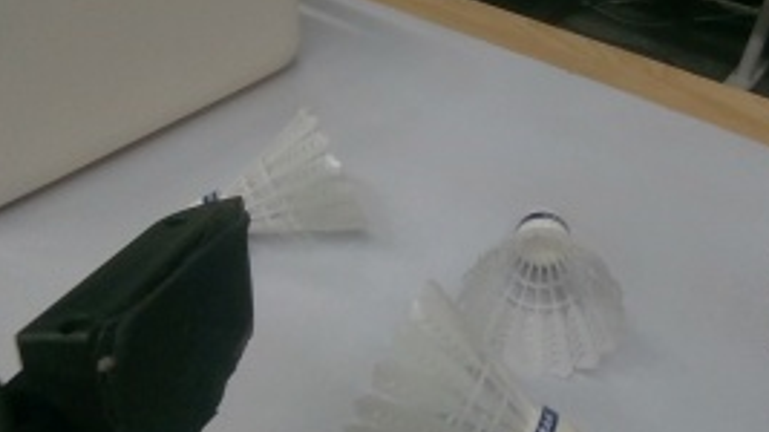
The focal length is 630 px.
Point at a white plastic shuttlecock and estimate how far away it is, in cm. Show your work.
Position in the image: (540, 300)
Endpoints: (493, 250), (597, 362)
Size in the image = sqrt((597 - 493)^2 + (362 - 250)^2) = 153 px
Physical size: about 6.5 cm
Distance from the camera = focal length * physical size / size in the image = 630 * 6.5 / 153 = 26.8 cm
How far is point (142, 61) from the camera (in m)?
0.322
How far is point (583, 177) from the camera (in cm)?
35.8
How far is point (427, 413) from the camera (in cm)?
19.7
